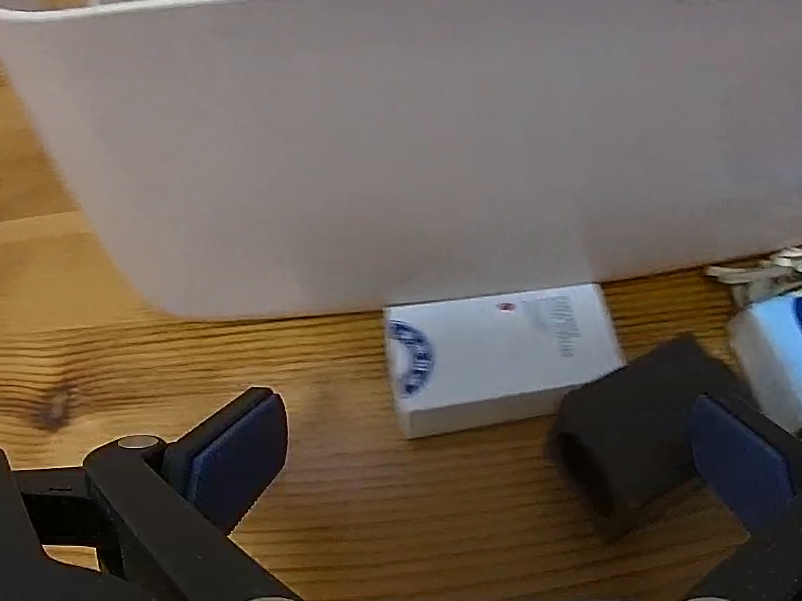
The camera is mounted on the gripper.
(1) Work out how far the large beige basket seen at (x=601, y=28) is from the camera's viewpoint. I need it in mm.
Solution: 128 mm
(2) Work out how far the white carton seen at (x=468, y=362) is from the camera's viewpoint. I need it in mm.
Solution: 188 mm
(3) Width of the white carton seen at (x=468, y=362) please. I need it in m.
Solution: 0.03 m
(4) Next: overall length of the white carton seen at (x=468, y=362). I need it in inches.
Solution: 2 in
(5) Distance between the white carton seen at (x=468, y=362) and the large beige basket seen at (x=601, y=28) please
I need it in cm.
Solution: 10 cm
